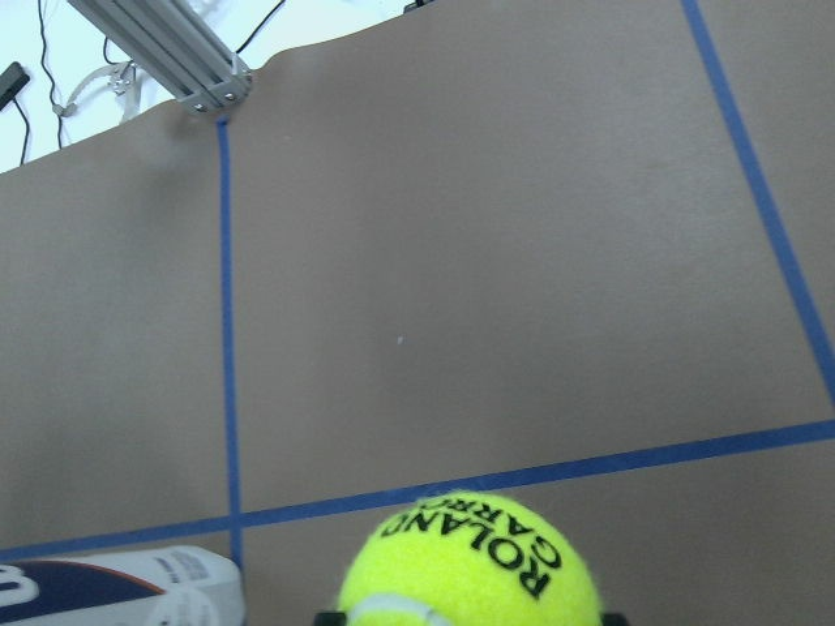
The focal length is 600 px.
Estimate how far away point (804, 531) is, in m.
0.316
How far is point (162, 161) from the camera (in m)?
0.579
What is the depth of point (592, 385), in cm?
37.6
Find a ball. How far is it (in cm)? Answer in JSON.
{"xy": [467, 557], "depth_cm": 12.8}
